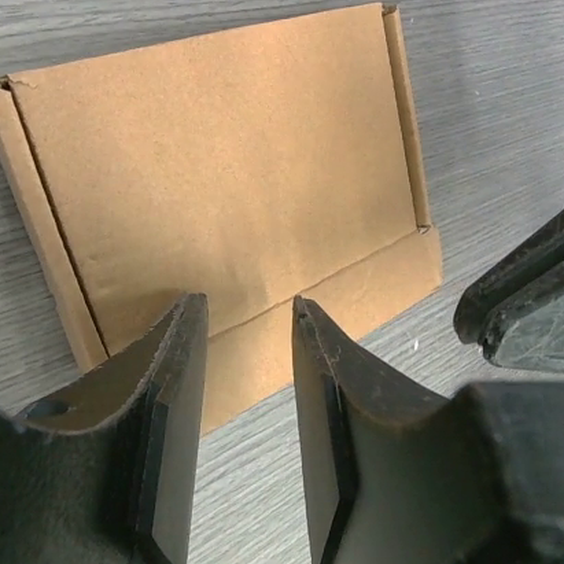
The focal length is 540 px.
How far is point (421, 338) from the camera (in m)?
0.25
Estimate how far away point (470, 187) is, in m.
0.26
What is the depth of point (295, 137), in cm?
16.6
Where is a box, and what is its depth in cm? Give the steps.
Pixel: (240, 163)
Opposite edges: (186, 40), (259, 400)
Span in pixels = √((259 − 186)² + (400 − 40)²) = 367 px
True span ≈ 10.8 cm
Depth = focal length × true span / span in pixels = 540 × 10.8 / 367 = 15.9 cm
